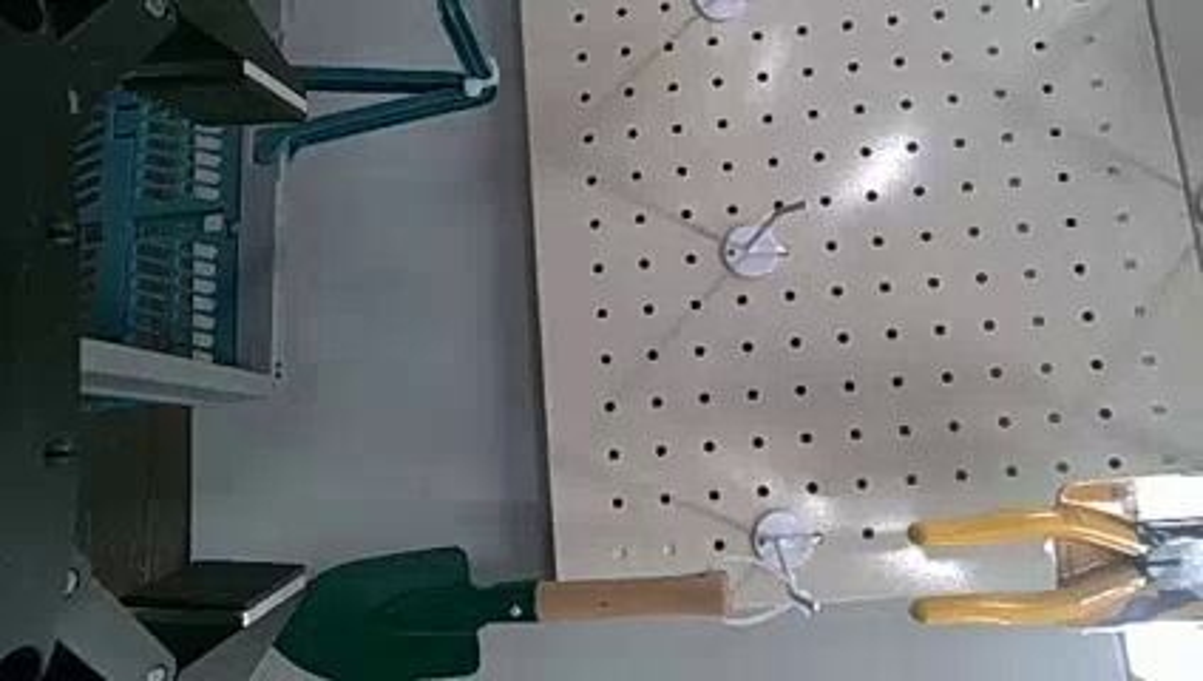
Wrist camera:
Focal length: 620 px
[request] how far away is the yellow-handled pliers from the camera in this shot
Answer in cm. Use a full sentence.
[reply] Along the camera's viewing axis, the yellow-handled pliers are 26.2 centimetres out.
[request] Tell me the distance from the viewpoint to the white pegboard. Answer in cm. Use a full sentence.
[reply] Along the camera's viewing axis, the white pegboard is 37.4 centimetres out.
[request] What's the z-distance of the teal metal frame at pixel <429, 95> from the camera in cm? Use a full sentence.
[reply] The camera depth at the teal metal frame at pixel <429, 95> is 30.1 centimetres.
